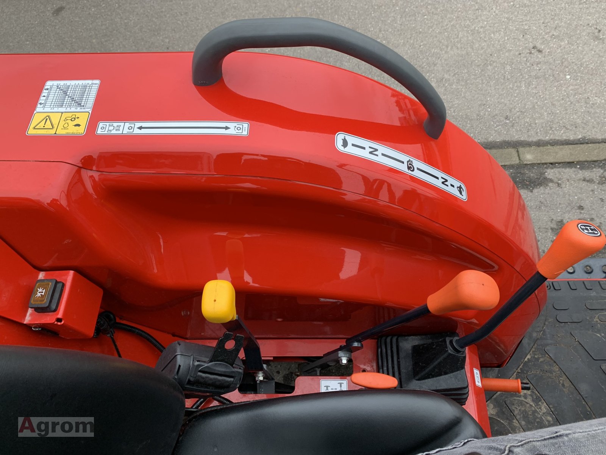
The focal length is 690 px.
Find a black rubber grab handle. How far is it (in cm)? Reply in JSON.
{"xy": [319, 39], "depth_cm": 84.1}
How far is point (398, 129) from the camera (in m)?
0.953
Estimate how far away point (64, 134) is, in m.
0.877
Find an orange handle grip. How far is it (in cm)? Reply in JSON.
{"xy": [465, 294], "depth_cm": 82.0}
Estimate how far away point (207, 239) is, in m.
0.943
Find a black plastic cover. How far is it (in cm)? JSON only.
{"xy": [425, 364], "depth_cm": 104.6}
